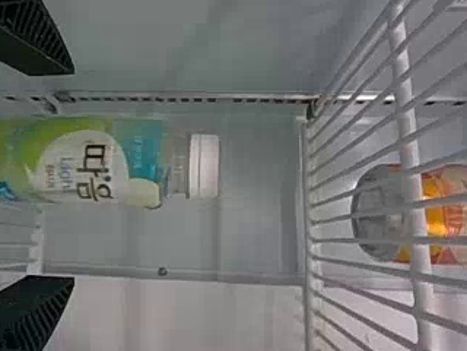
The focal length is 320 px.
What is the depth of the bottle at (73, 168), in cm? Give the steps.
True size ≈ 5.0 cm
Edge pixels: (72, 202), (76, 117)
Size in the image = √((76 − 72)² + (202 − 117)²) = 85 px
Distance from the camera = focal length × true size / size in the image = 320 × 5.0 / 85 = 18.8 cm
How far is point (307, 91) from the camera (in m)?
0.320
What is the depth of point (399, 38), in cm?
17.6
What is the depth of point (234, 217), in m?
0.353
